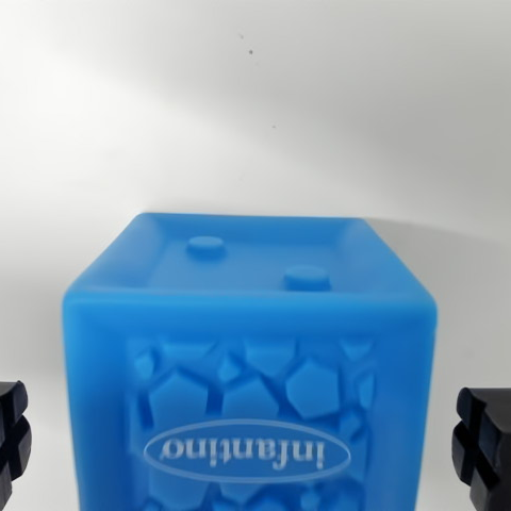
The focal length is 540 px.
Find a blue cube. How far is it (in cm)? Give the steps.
Location: (248, 353)
Endpoints: (67, 362), (431, 362)
Size in the image = 431 − 67 = 364 px
Physical size ≈ 5.5 cm
Depth = focal length × physical size / size in the image = 540 × 5.5 / 364 = 8.2 cm
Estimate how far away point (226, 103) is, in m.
0.12
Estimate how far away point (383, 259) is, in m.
0.10
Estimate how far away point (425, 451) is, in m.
0.14
